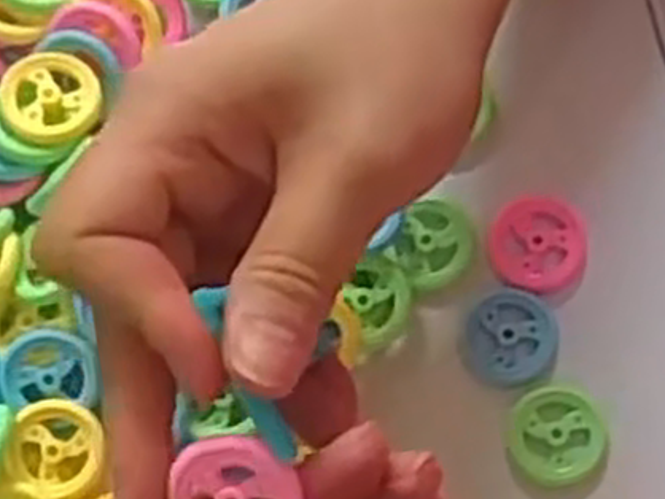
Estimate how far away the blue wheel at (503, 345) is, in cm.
38.1
